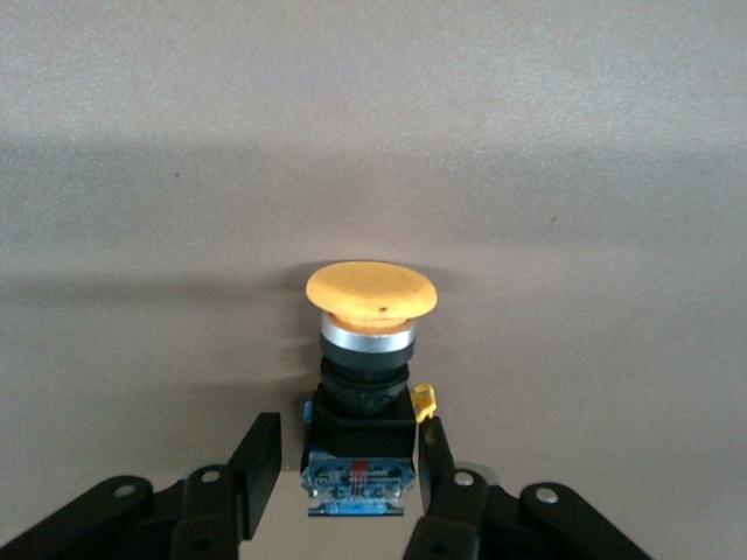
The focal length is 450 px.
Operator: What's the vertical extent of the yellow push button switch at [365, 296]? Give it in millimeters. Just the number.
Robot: 36
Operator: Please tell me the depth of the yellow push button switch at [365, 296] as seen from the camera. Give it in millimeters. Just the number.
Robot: 120
